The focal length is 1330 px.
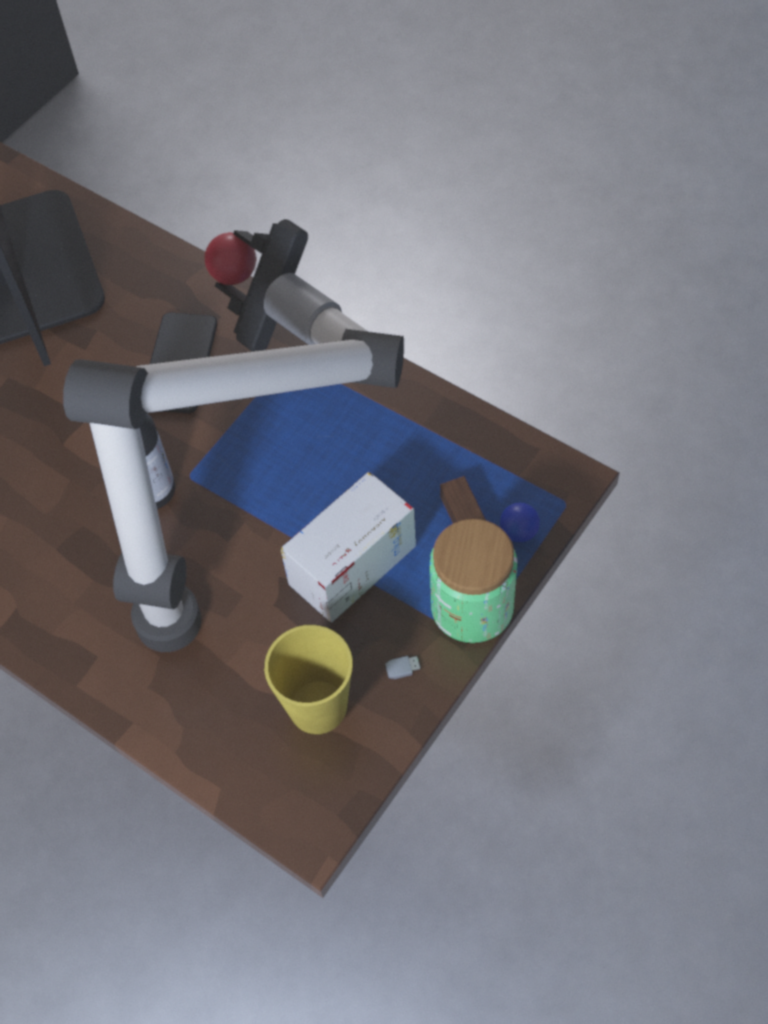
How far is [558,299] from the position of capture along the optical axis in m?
2.43

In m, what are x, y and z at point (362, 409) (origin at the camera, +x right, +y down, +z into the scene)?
(-0.025, -0.120, 1.549)

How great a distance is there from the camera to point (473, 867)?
1912mm

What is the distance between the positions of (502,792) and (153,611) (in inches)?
31.66

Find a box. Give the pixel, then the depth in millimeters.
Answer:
(349, 546), 1363 millimeters

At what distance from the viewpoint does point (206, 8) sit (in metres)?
2.88

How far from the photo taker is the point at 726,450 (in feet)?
7.38

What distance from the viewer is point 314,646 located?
1.32 meters

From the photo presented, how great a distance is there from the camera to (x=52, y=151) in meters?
2.68

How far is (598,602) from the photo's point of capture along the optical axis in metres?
2.12

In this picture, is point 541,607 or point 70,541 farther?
point 541,607

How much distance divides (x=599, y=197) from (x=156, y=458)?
4.640 feet

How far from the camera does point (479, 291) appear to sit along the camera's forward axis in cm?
244.9

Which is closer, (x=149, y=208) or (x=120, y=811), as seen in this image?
(x=120, y=811)

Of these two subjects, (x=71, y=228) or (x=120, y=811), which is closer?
(x=71, y=228)

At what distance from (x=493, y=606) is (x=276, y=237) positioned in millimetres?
445

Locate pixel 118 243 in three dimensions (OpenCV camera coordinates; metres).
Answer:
(-0.339, -0.343, 1.698)

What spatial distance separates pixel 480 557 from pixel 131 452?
35.8 cm
